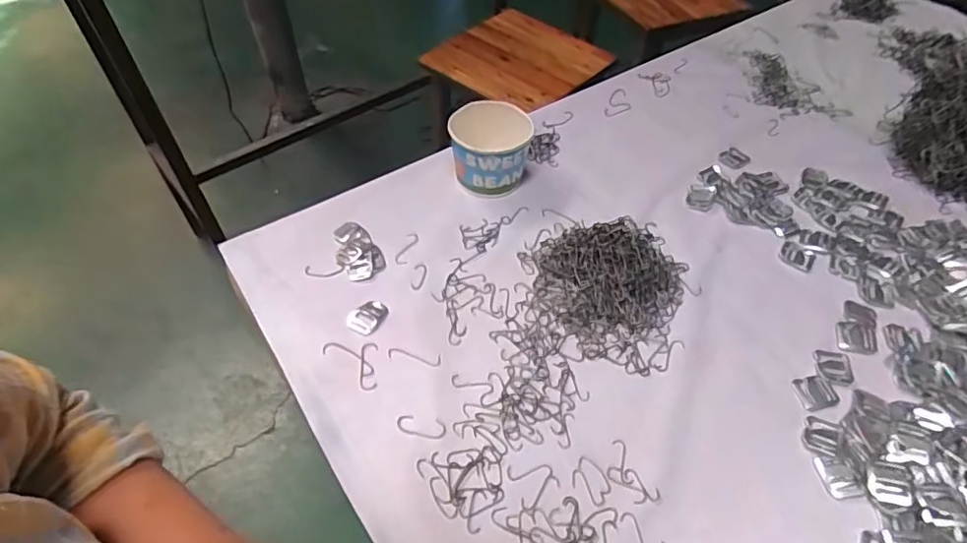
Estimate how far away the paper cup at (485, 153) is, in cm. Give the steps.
Opposite edges: (490, 100), (490, 196)
Actual span: about 11.2 cm
Span in the image = 196 - 100 = 96 px
Focal length: about 560 px
Distance from the camera = focal length * actual span / span in the image = 560 * 11.2 / 96 = 65.3 cm
